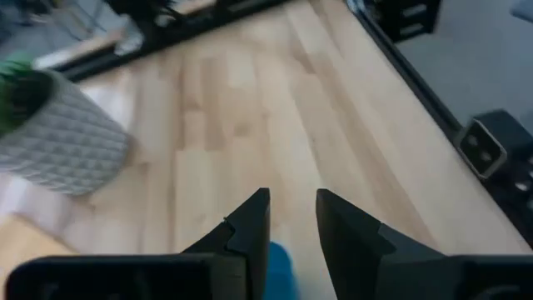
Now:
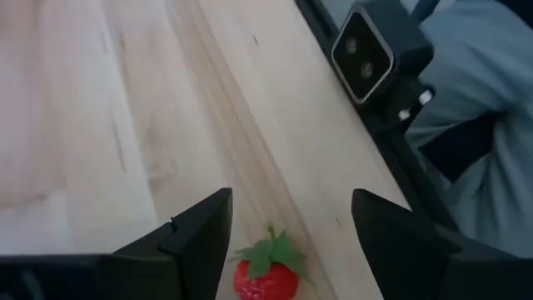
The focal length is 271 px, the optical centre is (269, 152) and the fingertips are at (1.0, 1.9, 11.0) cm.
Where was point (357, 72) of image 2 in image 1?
[479, 158]
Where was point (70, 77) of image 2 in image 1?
[285, 158]
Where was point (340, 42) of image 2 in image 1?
[464, 138]
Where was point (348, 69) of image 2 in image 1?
[471, 155]
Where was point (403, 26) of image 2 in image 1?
[511, 129]
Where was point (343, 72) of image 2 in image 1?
[468, 157]
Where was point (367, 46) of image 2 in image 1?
[485, 142]
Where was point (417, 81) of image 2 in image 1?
[528, 164]
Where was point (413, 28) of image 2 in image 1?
[520, 130]
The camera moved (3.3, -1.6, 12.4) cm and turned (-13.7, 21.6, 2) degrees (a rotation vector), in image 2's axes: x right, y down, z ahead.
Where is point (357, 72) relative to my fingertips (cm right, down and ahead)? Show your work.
In image 1: (479, 158)
Lens distortion: small
With the camera's turn undone = (479, 158) rotated by (13.7, -21.6, -2) degrees = (349, 92)
Parallax in y = 92 - 72 = 20 px
Pixels from centre = 92 - 152 = -60 px
Depth = (focal length × move down - pixels from centre × move ahead) / parallax = (271 × (-1.6) - (-60) × 12.4) / 20 = (-433.6 - (-744)) / 20 = 310.4 / 20 = 15.5 cm
Right of the camera = (x - centre x) × depth / focal length = (357 - 269) × 15.5 / 271 = 5.0 cm
Down from the camera = (y - centre y) × depth / focal length = (72 - 152) × 15.5 / 271 = -4.6 cm
Offset = (right, down, depth) - fingertips = (5.0, -4.6, 15.5) - (1.0, 1.9, 11.0) = (4.0, -6.5, 4.5) cm
Would the fingertips close on that exact spot? no
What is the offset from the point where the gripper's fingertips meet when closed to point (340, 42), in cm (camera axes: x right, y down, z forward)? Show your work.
In image 1: (464, 138)
Lens distortion: small
With the camera's turn undone = (464, 138) rotated by (13.7, -21.6, -2) degrees = (340, 74)
Parallax in y = 74 - 42 = 32 px
Pixels from centre = 74 - 152 = -78 px
Depth = (focal length × move down - pixels from centre × move ahead) / parallax = (271 × (-1.6) - (-78) × 12.4) / 32 = (-433.6 - (-967.2)) / 32 = 533.6 / 32 = 16.7 cm
Right of the camera = (x - centre x) × depth / focal length = (340 - 269) × 16.7 / 271 = 4.4 cm
Down from the camera = (y - centre y) × depth / focal length = (42 - 152) × 16.7 / 271 = -6.8 cm
Offset = (right, down, depth) - fingertips = (4.4, -6.8, 16.7) - (1.0, 1.9, 11.0) = (3.4, -8.7, 5.7) cm
Would the fingertips close on that exact spot? no
